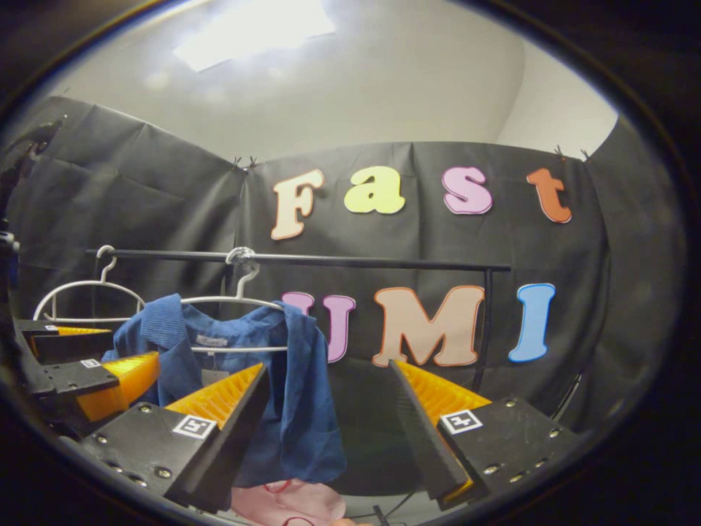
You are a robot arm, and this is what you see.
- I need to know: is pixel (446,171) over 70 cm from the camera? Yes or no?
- Yes.
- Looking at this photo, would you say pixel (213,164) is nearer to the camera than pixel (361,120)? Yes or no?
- Yes.
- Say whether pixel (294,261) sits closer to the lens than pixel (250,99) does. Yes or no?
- Yes.
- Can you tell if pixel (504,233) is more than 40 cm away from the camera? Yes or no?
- Yes.
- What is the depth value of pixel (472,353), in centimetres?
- 60.7 cm.
